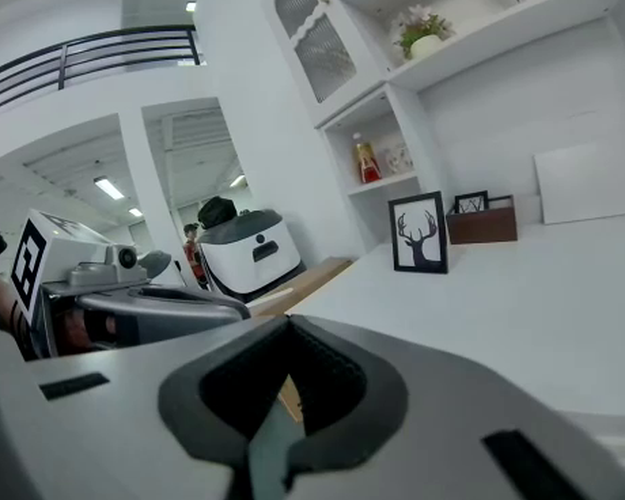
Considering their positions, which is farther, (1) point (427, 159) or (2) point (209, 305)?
(1) point (427, 159)

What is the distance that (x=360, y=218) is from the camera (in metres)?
0.741

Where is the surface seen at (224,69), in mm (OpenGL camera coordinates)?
(-769, 1601, -1315)

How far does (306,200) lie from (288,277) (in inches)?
19.40

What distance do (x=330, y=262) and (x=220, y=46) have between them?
210.7 cm

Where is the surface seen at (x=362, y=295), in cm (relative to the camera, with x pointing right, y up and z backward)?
(13.3, -12.3, -55.1)

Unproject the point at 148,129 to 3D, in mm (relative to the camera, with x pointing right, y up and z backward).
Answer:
(-1948, 1381, -1736)

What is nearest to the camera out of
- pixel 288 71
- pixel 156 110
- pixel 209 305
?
pixel 209 305

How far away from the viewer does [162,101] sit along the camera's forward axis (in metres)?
1.326

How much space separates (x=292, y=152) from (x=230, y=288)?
888mm

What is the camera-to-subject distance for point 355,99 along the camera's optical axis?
49.3 cm

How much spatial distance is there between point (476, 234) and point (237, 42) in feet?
6.352

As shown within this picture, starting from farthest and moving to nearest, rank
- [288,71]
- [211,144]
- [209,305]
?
1. [211,144]
2. [288,71]
3. [209,305]

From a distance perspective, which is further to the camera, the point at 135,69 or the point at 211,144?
the point at 211,144

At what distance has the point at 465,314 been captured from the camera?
0.348 m

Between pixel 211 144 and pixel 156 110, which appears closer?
pixel 156 110

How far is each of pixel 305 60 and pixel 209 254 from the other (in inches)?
42.69

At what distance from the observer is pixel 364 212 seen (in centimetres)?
75.3

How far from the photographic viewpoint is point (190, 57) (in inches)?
61.10

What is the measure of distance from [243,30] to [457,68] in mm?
1493

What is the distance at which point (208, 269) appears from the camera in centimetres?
118.4

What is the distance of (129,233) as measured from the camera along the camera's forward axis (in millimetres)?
3437

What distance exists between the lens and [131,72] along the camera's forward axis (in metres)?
1.078
